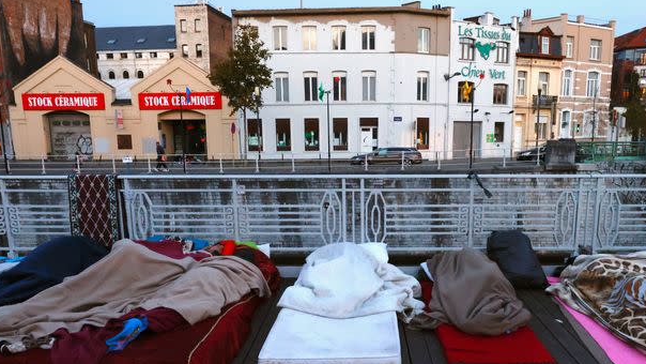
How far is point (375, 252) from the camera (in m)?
4.779
